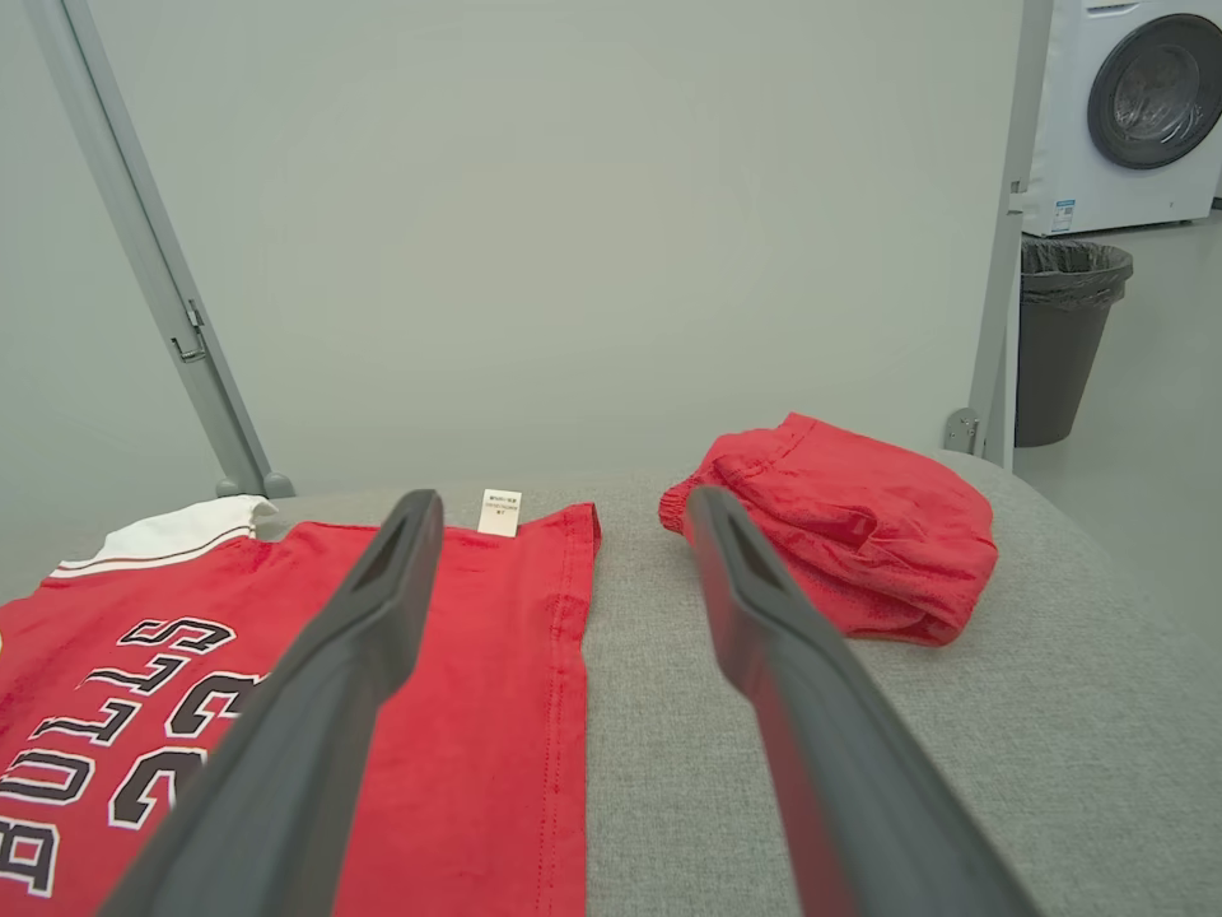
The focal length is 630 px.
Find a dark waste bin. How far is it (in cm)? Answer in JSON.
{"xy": [1060, 310], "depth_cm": 98.2}
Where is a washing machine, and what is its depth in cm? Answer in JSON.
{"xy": [1146, 59], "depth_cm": 167.7}
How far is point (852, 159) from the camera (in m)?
0.64
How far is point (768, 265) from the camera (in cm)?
69.7
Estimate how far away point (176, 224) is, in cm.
73.2
